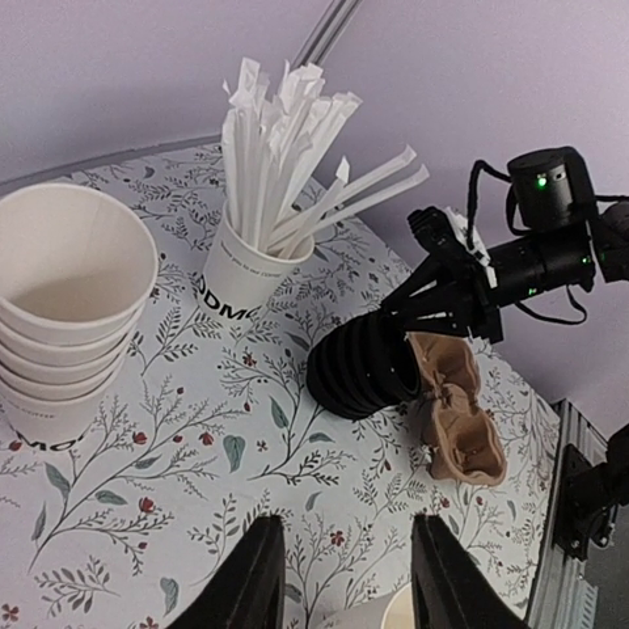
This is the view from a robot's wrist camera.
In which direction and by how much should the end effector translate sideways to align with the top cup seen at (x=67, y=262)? Should be 6.1 inches left.
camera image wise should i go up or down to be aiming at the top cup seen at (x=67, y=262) Head up to aim at the top cup seen at (x=67, y=262).
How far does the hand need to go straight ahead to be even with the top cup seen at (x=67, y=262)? That'd be 5.5 inches.
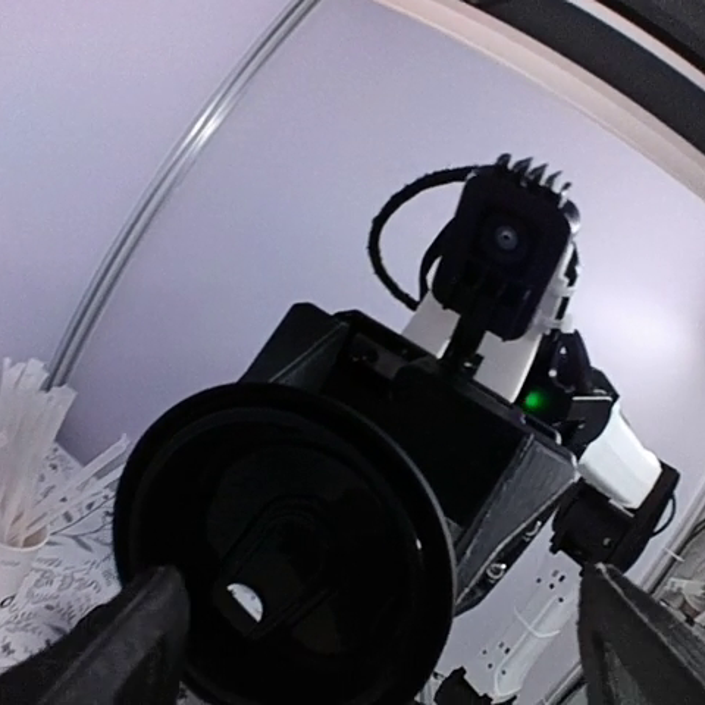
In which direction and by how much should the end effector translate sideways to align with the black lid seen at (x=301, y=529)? Should be 0.8 inches left.
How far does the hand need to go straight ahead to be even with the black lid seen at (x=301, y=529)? That'd be 0.9 inches.
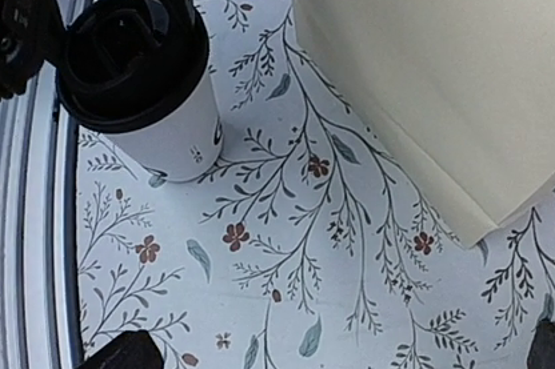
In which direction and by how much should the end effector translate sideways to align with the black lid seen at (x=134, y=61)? Should be 3.8 inches left.
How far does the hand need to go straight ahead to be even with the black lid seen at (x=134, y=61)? That'd be 5.3 inches.
